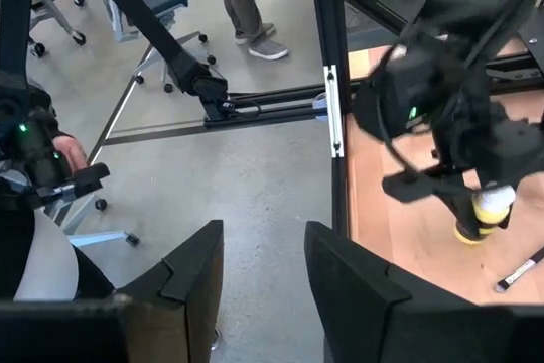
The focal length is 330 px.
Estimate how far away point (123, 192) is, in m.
1.95
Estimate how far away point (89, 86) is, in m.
2.96
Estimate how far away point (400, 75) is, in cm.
28.2
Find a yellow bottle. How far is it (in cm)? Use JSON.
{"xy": [493, 202], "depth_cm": 33.3}
